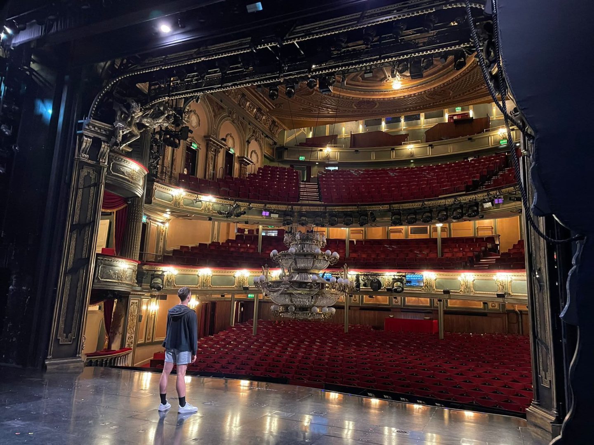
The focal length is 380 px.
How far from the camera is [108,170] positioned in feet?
22.2

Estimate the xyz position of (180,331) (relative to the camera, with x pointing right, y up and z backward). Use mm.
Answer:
(-1091, -1025, -3547)

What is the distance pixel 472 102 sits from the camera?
15922mm

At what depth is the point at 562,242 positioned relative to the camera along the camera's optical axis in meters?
1.35

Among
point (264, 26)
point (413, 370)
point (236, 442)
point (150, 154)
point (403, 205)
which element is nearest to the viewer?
point (236, 442)

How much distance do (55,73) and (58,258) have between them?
9.89ft

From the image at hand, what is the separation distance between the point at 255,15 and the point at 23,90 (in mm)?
4103

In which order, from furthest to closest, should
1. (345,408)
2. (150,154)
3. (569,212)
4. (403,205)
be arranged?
(403,205) > (150,154) > (345,408) > (569,212)

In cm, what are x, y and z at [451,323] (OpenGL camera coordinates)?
(611, -399, -1493)

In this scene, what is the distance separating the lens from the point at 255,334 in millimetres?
11188

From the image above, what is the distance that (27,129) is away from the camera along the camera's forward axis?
6012 millimetres

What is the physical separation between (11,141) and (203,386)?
4.86 metres

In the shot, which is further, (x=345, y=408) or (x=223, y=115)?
(x=223, y=115)

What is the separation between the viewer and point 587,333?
1104 millimetres

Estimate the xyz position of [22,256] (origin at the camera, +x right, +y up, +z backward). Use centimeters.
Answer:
(-408, -51, -562)

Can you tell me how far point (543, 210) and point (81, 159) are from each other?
627 cm

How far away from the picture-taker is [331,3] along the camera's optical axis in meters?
4.33

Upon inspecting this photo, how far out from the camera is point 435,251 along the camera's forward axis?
1545 cm

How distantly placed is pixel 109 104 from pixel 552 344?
6975mm

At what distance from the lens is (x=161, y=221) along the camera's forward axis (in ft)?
43.7

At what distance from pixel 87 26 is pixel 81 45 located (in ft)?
2.96

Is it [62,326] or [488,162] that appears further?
[488,162]
